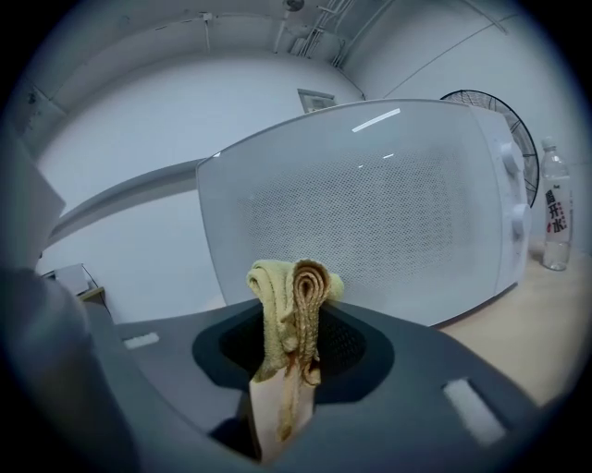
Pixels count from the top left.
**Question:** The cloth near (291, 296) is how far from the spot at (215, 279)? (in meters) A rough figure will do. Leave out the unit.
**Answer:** 1.14

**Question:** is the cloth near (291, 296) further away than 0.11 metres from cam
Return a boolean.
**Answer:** false

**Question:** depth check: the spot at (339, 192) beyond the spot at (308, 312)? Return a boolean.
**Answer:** true

